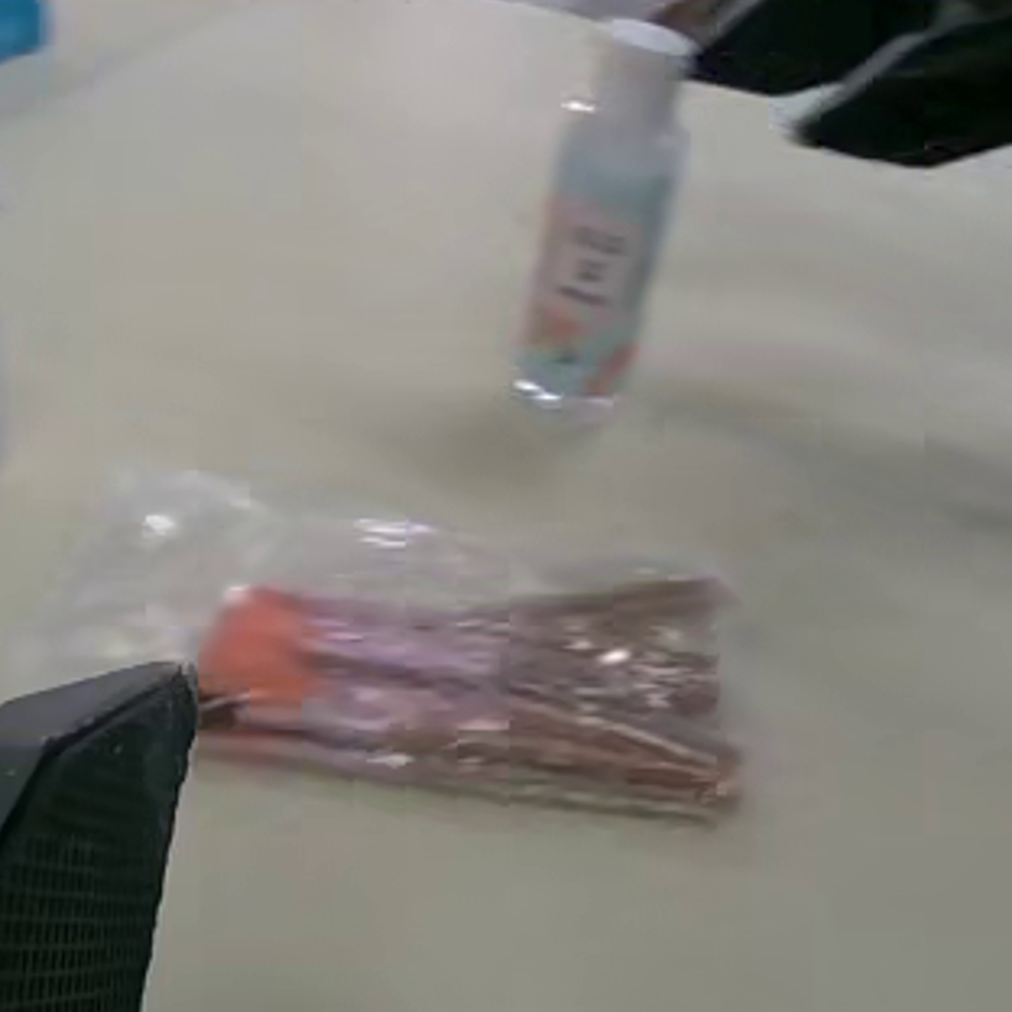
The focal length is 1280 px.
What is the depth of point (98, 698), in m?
0.09
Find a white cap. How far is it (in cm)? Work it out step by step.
Position in the image: (643, 69)
Edges: (625, 125), (652, 28)
Apparent size = √((652 − 625)² + (125 − 28)²) = 101 px
Real size ≈ 2.4 cm
Depth = focal length × real size / apparent size = 1280 × 2.4 / 101 = 30.4 cm
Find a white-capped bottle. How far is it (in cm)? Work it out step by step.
Position in the image: (621, 150)
Edges: (568, 409), (649, 28)
Apparent size = √((649 − 568)² + (409 − 28)²) = 390 px
Real size ≈ 10.3 cm
Depth = focal length × real size / apparent size = 1280 × 10.3 / 390 = 33.8 cm
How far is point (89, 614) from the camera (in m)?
0.27
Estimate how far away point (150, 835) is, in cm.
9.1
